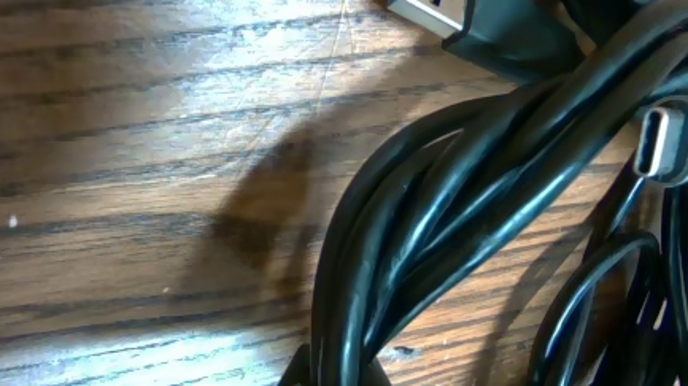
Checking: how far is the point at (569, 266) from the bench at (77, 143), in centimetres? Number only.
12.2
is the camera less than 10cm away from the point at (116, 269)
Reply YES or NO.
YES.
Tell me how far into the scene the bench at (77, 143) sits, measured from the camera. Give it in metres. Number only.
0.076
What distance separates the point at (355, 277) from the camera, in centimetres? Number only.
7.8
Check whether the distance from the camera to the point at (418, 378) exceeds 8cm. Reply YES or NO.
YES.
